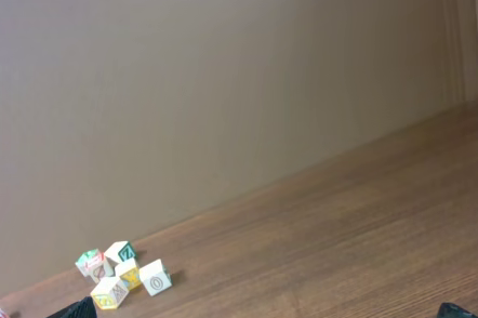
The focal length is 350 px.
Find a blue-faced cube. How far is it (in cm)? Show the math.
Position in the image: (120, 252)
Edges: (107, 256), (132, 247)
Span in the image = √((132 − 107)² + (256 − 247)²) = 27 px
Physical span ≈ 4.0 cm
Depth = focal length × physical span / span in the image = 350 × 4.0 / 27 = 51.9 cm
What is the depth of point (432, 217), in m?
0.407
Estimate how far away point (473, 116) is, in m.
0.609
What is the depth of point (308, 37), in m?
0.582
